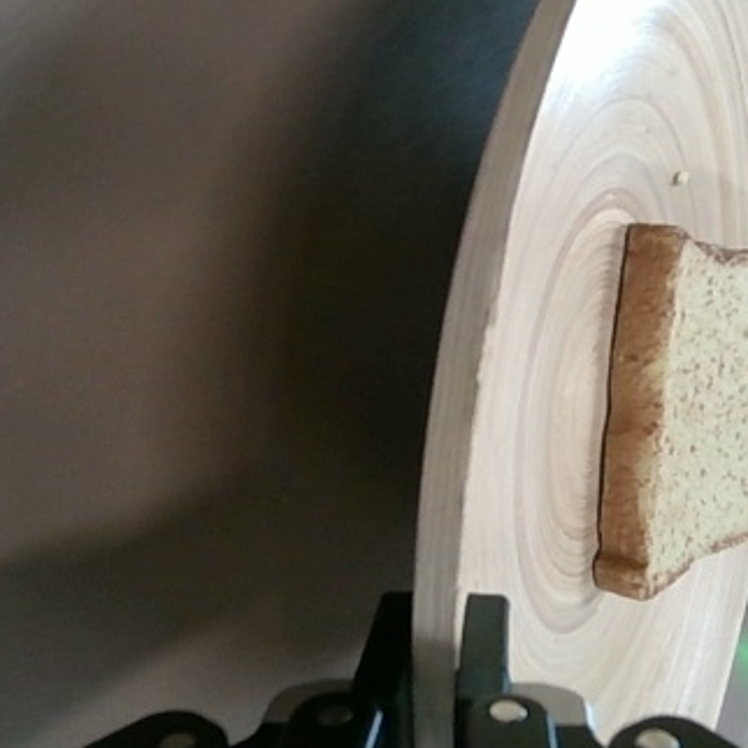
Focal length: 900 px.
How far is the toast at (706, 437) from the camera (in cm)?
30.4
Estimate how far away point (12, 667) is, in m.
0.15
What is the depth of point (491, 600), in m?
0.16
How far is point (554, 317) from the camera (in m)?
0.24
